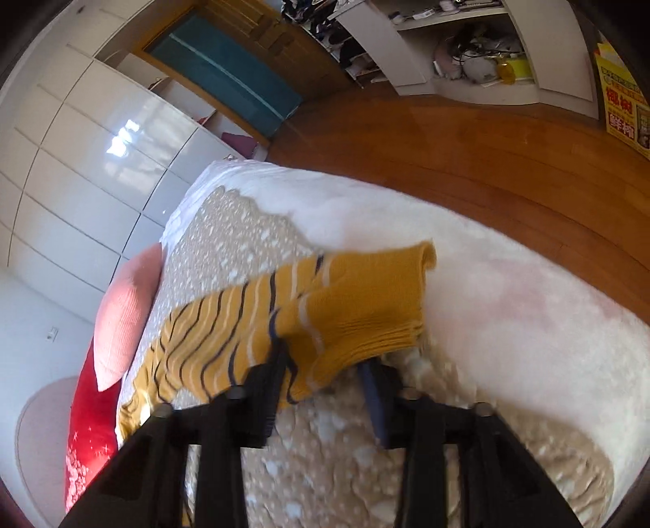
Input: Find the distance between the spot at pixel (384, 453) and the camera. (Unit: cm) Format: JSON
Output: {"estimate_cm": 9.0}
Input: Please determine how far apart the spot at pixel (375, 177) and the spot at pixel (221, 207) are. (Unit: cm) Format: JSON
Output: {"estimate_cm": 83.2}
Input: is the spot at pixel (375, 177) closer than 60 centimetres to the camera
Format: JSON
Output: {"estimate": false}
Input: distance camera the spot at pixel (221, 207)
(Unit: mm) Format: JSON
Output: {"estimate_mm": 421}
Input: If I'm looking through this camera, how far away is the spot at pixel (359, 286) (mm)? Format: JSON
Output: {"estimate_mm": 115}
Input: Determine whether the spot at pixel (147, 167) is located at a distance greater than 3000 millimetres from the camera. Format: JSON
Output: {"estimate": false}
